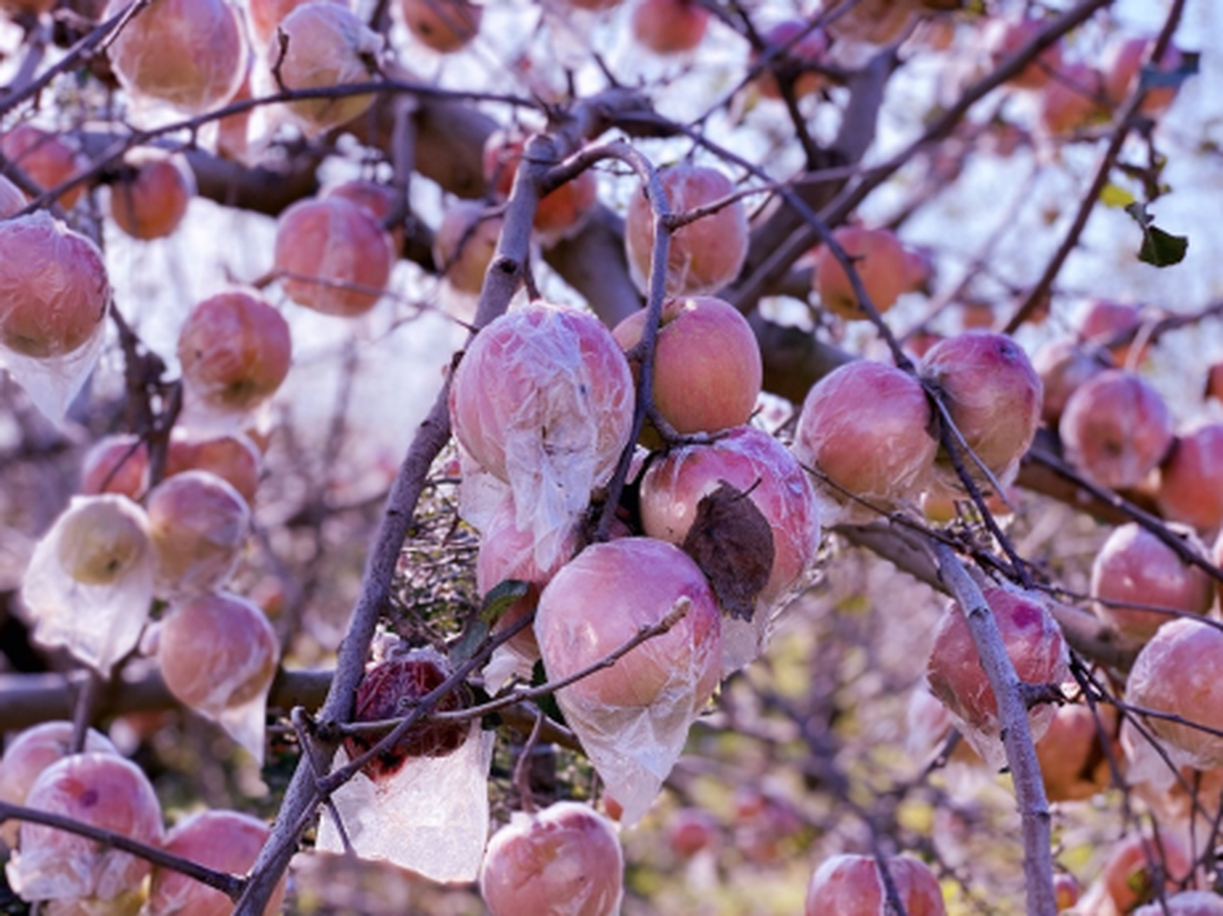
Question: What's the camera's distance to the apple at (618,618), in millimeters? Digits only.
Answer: 818

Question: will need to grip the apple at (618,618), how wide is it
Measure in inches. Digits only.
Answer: 3.0

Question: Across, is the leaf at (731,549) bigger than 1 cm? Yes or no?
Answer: Yes

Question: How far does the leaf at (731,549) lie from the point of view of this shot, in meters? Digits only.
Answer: 0.852

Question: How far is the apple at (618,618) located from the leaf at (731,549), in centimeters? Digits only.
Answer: 6.3

